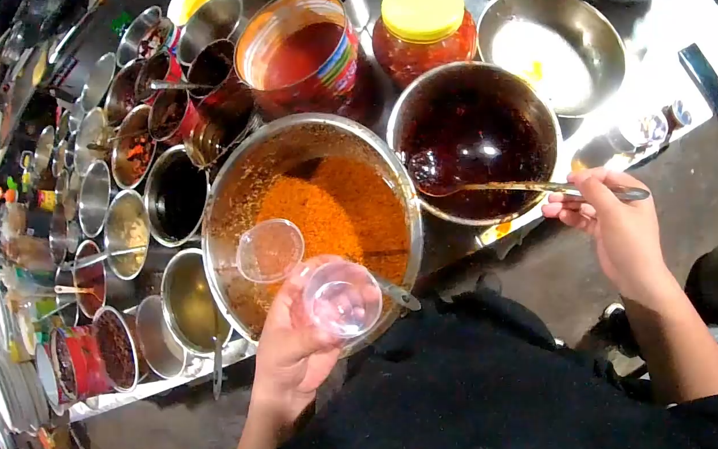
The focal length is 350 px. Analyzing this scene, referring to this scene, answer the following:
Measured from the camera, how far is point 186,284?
0.546 metres

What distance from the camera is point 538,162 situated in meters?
0.400

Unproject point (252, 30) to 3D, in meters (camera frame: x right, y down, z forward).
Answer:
(-0.159, -0.264, 0.422)

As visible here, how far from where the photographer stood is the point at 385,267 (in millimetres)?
487

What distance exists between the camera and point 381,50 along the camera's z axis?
41.1 cm

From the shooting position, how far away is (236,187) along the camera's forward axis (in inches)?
19.02

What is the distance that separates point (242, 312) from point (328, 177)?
0.734 ft

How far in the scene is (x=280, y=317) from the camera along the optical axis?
28.7 cm

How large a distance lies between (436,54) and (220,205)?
347 millimetres

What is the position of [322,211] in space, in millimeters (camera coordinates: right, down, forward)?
(-53, -19, 508)

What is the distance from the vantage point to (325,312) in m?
0.308

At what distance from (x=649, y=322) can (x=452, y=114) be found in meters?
0.347

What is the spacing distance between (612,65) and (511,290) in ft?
3.184

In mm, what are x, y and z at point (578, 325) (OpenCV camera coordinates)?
(851, 410, 1159)

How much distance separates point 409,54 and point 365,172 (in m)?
0.171

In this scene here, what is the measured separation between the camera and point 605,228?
9.53 inches

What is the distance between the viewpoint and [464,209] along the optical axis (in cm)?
44.8

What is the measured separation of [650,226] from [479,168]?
0.772ft
